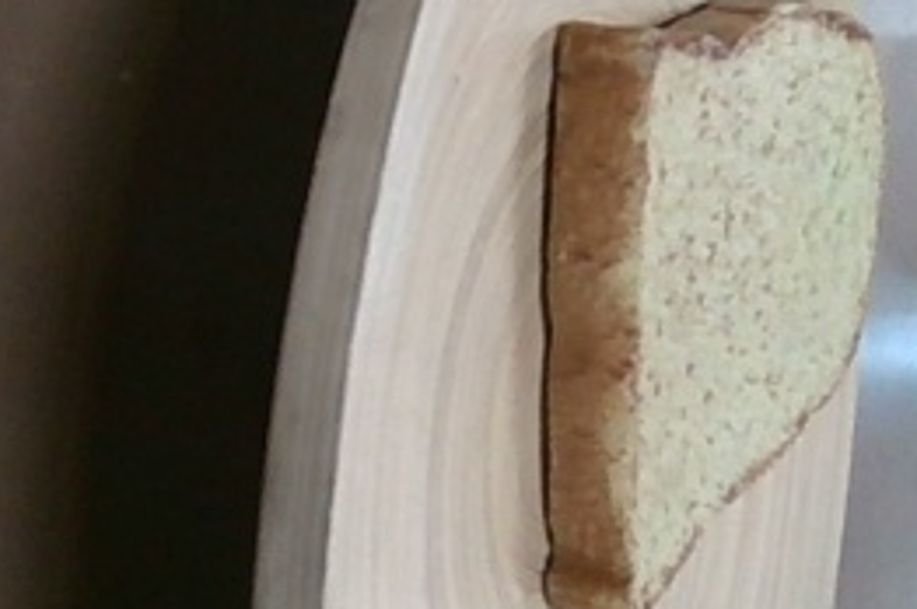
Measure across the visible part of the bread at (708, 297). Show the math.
Actual size ≈ 11.2 cm
Opposite edges: (696, 544), (723, 6)
Apparent size = √((723 - 696)² + (544 - 6)²) = 539 px
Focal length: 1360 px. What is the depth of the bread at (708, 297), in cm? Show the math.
Distance = focal length · actual size / apparent size = 1360 · 11.2 / 539 = 28.3 cm
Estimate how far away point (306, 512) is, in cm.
13.5
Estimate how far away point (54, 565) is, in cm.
17.2
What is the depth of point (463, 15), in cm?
21.0
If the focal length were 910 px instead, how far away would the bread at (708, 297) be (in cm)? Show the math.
Distance = focal length · actual size / apparent size = 910 · 11.2 / 539 = 18.9 cm
